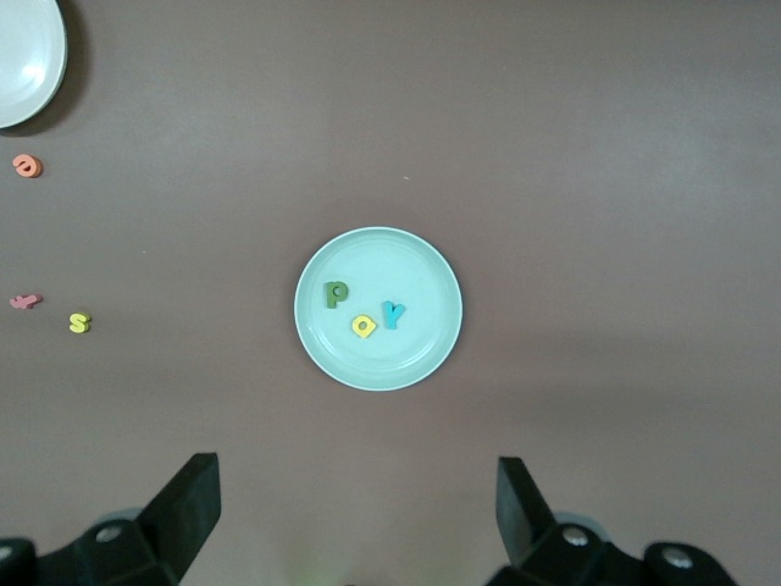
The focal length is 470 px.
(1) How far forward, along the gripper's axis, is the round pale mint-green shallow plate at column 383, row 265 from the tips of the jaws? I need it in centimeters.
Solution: Approximately 41.4cm.
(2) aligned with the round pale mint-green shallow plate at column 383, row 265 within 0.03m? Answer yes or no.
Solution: no
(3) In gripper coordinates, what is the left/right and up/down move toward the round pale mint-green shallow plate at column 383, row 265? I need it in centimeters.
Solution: 0.3cm right, 4.8cm up.
